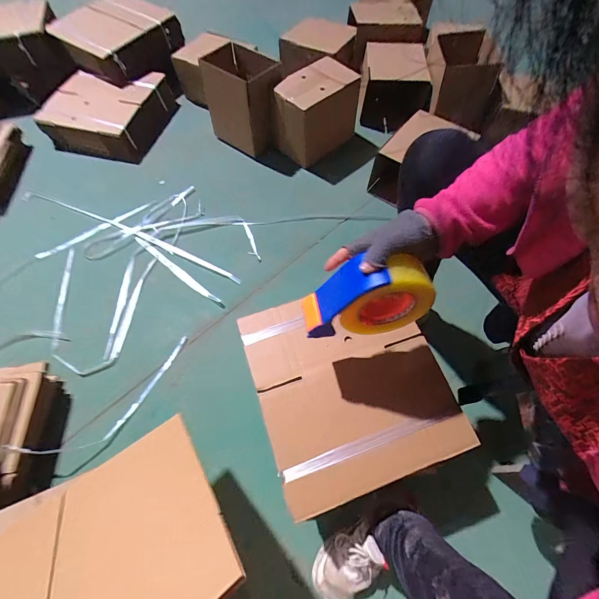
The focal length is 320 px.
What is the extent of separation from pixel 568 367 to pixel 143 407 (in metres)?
0.76

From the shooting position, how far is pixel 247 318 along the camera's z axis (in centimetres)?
61.2

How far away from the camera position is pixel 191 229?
94.8 centimetres

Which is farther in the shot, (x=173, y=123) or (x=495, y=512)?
(x=173, y=123)

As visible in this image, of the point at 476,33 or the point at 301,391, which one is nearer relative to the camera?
the point at 301,391

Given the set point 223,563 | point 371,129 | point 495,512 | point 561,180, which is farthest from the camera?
point 371,129

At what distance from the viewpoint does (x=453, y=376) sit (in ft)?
2.38

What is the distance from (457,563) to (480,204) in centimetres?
45.7

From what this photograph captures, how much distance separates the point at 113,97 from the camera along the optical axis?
1073 mm

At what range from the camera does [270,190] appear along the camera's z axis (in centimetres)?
121.4

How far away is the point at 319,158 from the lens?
3.623 feet

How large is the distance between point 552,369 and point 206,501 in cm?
50.7

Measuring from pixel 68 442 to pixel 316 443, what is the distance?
565 mm

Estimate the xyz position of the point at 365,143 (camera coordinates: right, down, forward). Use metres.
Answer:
(0.247, -0.583, 1.189)

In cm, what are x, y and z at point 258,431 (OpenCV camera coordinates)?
(-9.4, 30.4, 73.1)

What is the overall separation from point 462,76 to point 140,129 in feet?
3.66

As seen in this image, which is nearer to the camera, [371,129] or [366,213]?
[366,213]

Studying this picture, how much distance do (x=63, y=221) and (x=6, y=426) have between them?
0.67 m

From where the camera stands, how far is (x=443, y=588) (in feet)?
1.26

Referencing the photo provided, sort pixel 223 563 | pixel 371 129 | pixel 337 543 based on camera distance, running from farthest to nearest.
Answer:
pixel 371 129
pixel 337 543
pixel 223 563

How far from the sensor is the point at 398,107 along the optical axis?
1098 millimetres

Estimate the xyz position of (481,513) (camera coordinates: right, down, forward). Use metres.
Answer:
(0.367, 0.433, 0.641)

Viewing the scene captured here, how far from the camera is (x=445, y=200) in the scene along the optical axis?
15.53 inches
